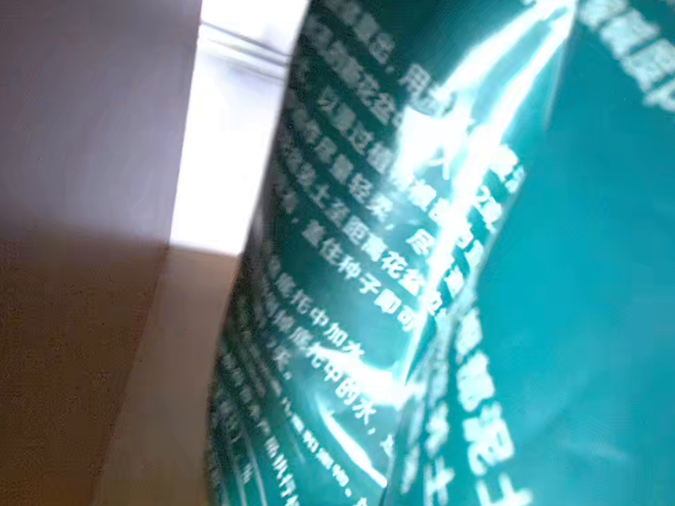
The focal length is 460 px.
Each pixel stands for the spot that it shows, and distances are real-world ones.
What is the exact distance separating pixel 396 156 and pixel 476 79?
0.060 feet

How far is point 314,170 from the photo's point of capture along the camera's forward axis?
0.298 ft

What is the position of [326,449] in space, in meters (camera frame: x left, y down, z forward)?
(0.001, 0.038, 0.098)

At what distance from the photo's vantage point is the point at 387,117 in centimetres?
7.9

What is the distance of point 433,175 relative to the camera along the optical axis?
7.6cm

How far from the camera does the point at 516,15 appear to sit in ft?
0.205

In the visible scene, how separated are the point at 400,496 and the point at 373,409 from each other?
26 millimetres

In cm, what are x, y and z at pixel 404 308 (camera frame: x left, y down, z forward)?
(-1.3, 1.0, 8.7)

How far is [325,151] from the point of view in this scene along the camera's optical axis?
8.8cm

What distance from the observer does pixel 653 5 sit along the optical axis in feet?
0.167

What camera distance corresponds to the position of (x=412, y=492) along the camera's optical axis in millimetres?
66

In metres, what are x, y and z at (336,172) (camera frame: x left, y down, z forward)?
(-0.001, -0.014, 0.087)

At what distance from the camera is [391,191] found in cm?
8.2

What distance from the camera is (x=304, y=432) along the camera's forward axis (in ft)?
0.329

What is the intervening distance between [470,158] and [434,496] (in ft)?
0.156
